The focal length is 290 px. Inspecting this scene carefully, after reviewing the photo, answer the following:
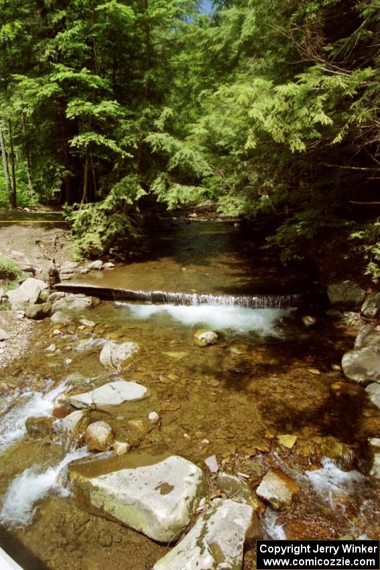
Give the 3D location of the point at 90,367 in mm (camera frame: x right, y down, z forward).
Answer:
(-2107, 1744, 6094)

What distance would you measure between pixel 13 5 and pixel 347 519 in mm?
17322

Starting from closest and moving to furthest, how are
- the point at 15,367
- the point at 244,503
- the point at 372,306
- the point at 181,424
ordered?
the point at 244,503 < the point at 181,424 < the point at 15,367 < the point at 372,306

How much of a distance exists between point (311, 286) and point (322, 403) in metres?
5.20

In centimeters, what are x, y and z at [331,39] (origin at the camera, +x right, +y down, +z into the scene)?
(337, -583, 683)

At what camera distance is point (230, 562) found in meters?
2.75

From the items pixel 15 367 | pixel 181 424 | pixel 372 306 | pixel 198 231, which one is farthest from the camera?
pixel 198 231

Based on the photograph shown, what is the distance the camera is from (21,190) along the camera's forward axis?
20.4 m

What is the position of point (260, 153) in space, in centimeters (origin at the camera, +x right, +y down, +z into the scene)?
(191, -355, 777)

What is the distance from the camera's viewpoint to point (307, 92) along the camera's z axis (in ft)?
16.9

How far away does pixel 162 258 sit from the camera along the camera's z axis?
1271 centimetres

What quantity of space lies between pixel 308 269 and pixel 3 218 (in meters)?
14.2

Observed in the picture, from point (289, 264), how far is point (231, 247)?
362 cm

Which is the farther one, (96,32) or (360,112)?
(96,32)

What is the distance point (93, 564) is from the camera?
296cm

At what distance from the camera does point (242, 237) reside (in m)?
16.1

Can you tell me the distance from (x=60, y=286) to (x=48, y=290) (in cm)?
58

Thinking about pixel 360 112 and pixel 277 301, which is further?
pixel 277 301

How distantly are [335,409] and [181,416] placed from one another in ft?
8.54

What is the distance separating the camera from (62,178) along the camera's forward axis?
49.8 feet

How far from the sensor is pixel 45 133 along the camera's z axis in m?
13.6

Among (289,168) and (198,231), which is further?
(198,231)

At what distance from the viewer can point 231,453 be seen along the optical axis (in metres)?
4.11
